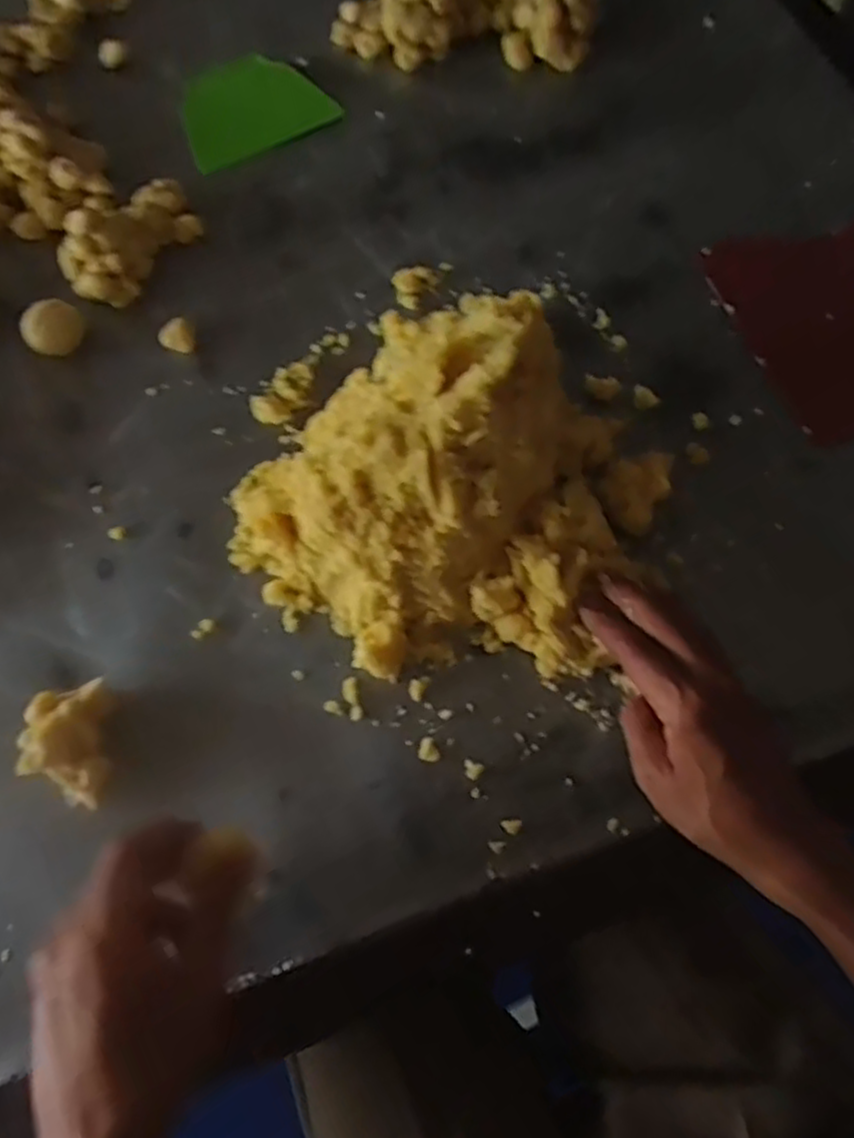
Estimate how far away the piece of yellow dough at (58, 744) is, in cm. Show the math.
Edge pixels: (93, 679), (92, 810)
True size ~ 7.4 cm
Size in the image = sqrt((93 - 92)**2 + (810 - 679)**2) = 131 px
Focal length ~ 760 px
Depth = focal length * true size / size in the image = 760 * 7.4 / 131 = 42.9 cm
